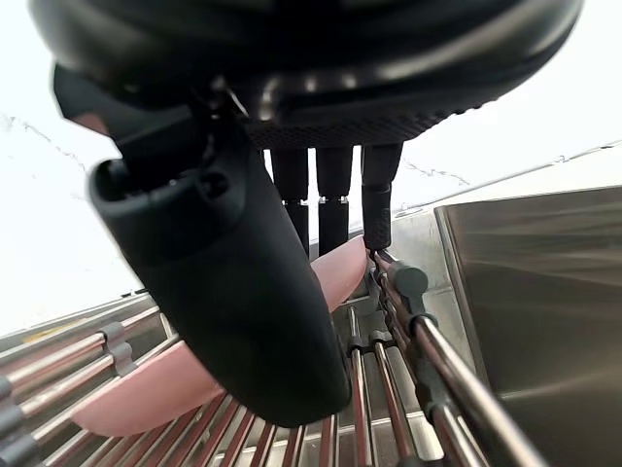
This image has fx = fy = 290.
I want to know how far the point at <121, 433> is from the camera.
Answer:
8.6 centimeters.
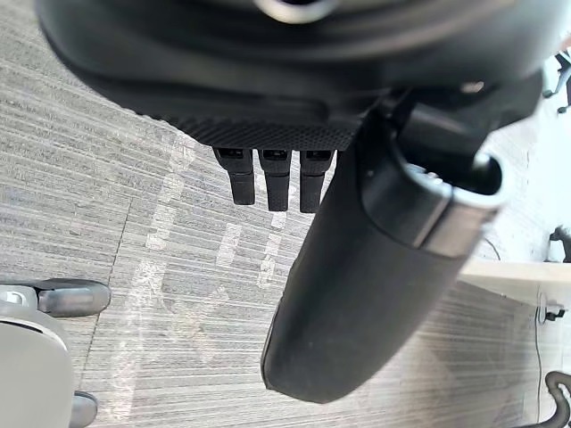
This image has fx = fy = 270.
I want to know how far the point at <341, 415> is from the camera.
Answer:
81.2 centimeters.
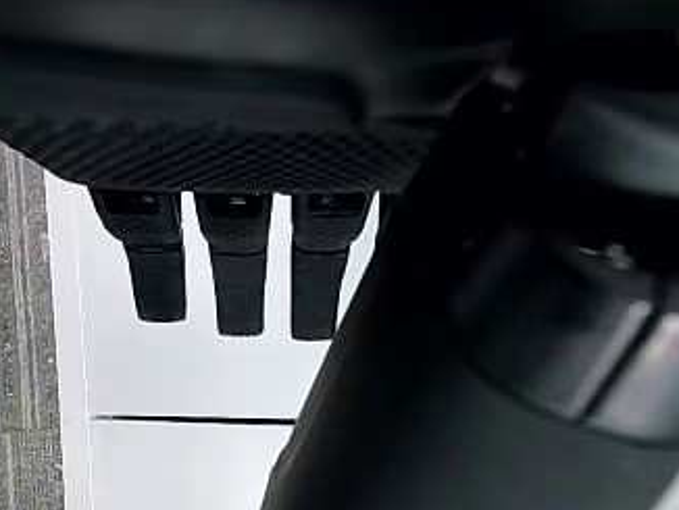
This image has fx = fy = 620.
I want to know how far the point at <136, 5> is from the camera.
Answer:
4.5 centimeters.
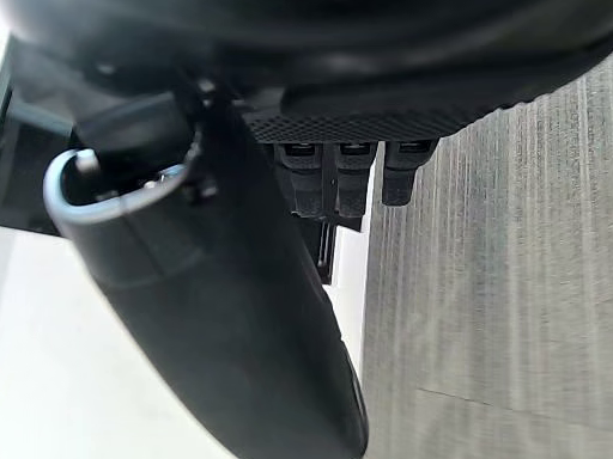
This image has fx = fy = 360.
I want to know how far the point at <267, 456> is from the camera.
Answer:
6.3 centimeters.
